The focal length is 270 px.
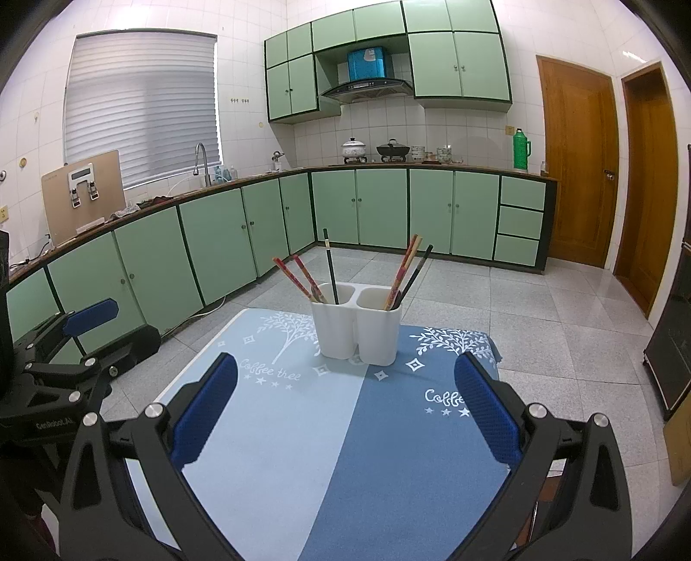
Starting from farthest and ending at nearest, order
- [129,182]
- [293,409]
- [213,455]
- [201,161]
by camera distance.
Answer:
[201,161] → [129,182] → [293,409] → [213,455]

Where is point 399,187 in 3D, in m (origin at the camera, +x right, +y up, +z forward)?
(0.430, 0.761, 2.019)

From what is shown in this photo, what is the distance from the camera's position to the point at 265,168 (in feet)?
8.221

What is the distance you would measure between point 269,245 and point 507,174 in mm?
1900

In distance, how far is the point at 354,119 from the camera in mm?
2402

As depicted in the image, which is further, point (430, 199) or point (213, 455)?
point (430, 199)

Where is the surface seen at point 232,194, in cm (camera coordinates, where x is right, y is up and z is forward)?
(-75.9, 58.1, 158.3)

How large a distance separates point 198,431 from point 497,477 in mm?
350

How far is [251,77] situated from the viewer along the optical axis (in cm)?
197.1

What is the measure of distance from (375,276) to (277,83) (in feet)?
7.278

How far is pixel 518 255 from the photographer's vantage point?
1772mm

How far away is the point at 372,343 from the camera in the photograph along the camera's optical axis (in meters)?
0.429

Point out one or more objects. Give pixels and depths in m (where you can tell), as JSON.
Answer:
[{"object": "dark chopstick", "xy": [416, 272]}, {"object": "black chopstick", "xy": [331, 270]}, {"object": "blue mat", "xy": [328, 453], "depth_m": 0.301}, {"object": "white two-cup utensil holder", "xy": [356, 326], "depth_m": 0.425}]

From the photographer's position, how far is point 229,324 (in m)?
0.601

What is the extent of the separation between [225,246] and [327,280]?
76.8 centimetres

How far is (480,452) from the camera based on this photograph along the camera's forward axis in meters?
0.268

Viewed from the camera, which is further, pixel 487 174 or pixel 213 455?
pixel 487 174

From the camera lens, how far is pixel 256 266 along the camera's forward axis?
1.905m
